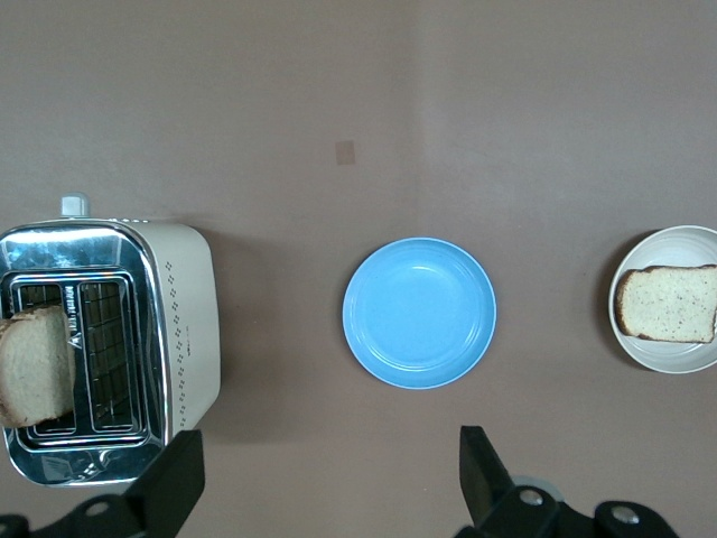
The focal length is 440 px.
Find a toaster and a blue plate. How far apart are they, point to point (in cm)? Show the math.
Toaster: at (130, 280), depth ≈ 38.6 cm
Blue plate: at (419, 302), depth ≈ 57.2 cm
Difference across the image ≈ 28.4 cm
Depth difference = 57.2 − 38.6 = 18.6 cm
Straight-line distance = √(difference across the image² + depth difference²) = √(28.4² + 18.6²) = 33.9 cm
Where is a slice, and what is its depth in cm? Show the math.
Position in the image: (666, 303)
Opposite edges: (666, 266), (666, 341)
Size in the image = 341 − 266 = 75 px
True size ≈ 10.1 cm
Distance from the camera = focal length × true size / size in the image = 440 × 10.1 / 75 = 59.3 cm
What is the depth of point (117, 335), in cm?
42.9
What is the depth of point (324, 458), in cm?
59.6
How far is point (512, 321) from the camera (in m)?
0.586
